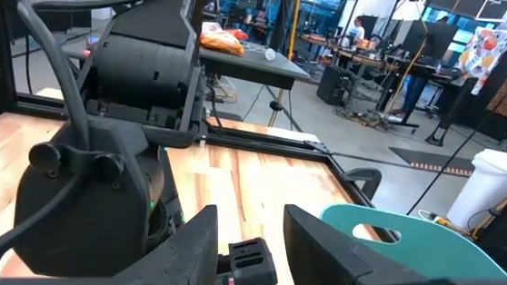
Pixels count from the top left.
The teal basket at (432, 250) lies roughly 34.0 cm from the fingertips.
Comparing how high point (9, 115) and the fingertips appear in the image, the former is higher.
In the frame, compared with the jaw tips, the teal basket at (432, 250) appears lower.
